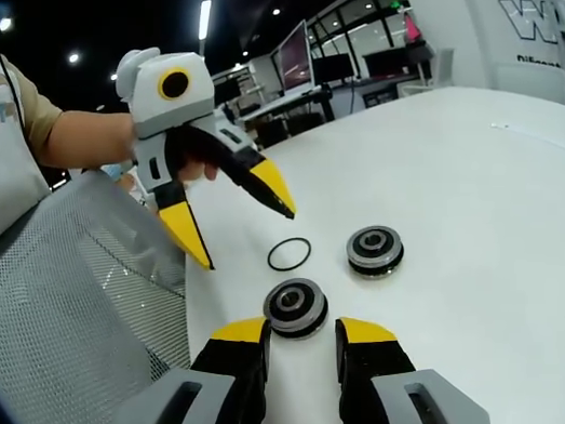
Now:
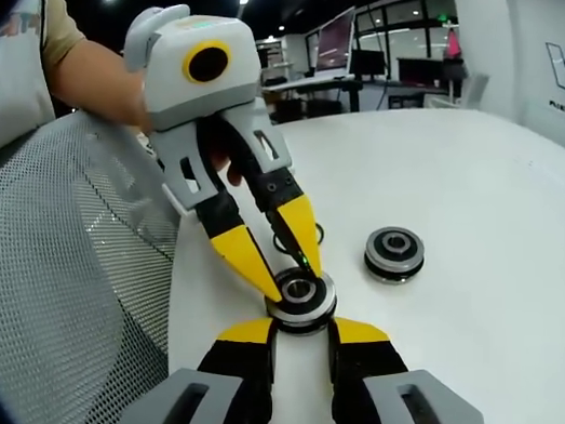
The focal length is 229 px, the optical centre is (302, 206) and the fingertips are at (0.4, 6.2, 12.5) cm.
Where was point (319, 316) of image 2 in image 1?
[311, 320]
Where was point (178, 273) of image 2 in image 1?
[192, 306]
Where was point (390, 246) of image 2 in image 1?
[367, 244]
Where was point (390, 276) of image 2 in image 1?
[374, 272]
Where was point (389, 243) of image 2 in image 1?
[366, 243]
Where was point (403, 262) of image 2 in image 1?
[382, 256]
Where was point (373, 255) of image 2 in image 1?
[353, 257]
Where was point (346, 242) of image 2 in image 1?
[331, 250]
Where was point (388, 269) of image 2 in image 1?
[370, 266]
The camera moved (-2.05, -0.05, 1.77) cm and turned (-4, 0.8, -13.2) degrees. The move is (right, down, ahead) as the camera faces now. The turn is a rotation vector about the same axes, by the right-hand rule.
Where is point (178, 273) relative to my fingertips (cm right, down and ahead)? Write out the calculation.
Match in image 1: (192, 306)
Lens distortion: too large to triangulate
Estimated depth ≈ 16.6 cm
Right of the camera ≈ -10.4 cm
Down from the camera ≈ 5.6 cm
Offset = (right, down, depth) - fingertips = (-10.4, 5.6, 16.6) - (0.4, 6.2, 12.5) = (-10.8, -0.6, 4.1) cm
If I closed now, would that point be between the fingertips? no
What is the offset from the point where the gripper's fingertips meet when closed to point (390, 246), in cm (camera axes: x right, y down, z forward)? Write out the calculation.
Match in image 1: (367, 244)
Lens distortion: too large to triangulate
Estimated depth ≈ 14.8 cm
Right of the camera ≈ 6.0 cm
Down from the camera ≈ 2.8 cm
Offset = (right, down, depth) - fingertips = (6.0, 2.8, 14.8) - (0.4, 6.2, 12.5) = (5.6, -3.4, 2.3) cm
If I closed now, would that point be between the fingertips? no
